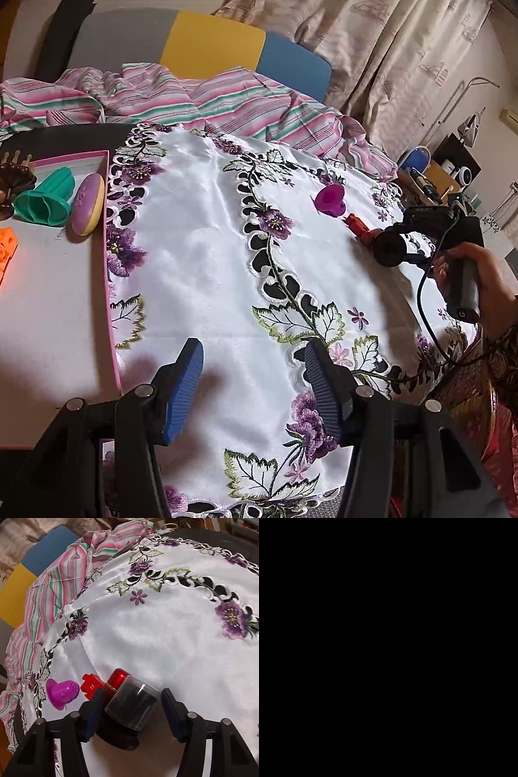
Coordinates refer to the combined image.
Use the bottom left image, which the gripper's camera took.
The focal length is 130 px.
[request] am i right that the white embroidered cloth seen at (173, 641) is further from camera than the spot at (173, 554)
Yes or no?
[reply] no
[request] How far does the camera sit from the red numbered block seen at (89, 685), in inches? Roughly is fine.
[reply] 6 inches
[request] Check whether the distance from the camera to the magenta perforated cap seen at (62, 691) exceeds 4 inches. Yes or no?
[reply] yes
